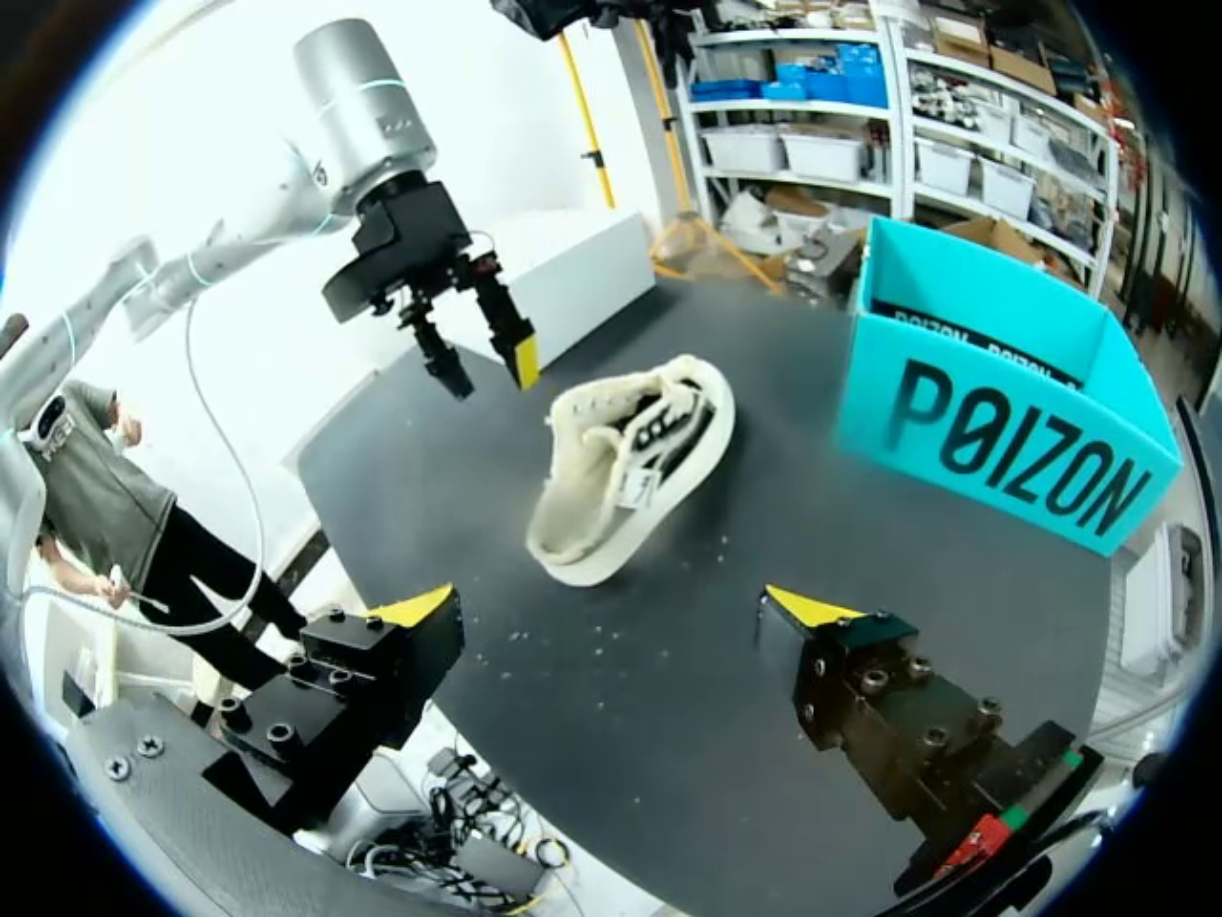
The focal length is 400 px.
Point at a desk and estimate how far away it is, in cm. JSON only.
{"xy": [707, 658], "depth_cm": 26.6}
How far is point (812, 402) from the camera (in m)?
0.405
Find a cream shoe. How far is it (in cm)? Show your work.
Location: (627, 469)
Edges: (556, 398), (671, 507)
Apparent size = sqrt((671 - 556)**2 + (507 - 398)**2) = 158 px
True size ~ 13.4 cm
Distance = focal length * true size / apparent size = 400 * 13.4 / 158 = 33.9 cm
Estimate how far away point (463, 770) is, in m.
0.689
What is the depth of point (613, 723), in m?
0.248
